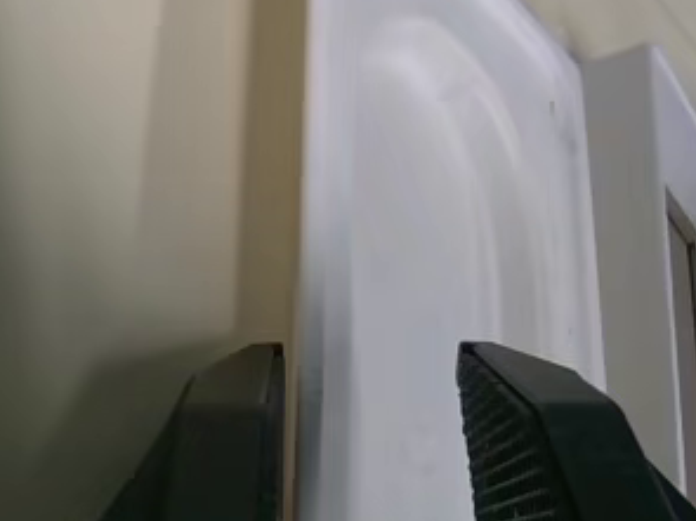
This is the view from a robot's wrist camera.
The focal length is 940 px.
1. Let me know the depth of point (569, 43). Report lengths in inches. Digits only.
10.9
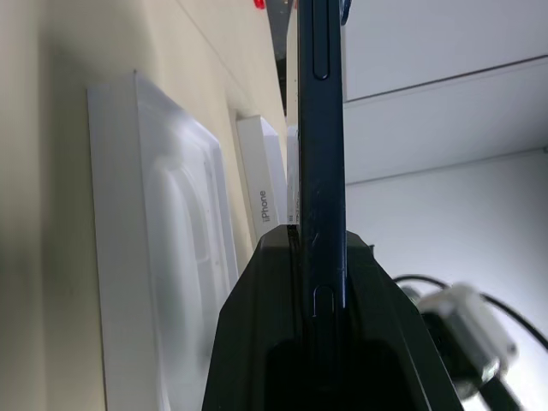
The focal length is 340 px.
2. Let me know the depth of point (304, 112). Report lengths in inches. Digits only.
2.7
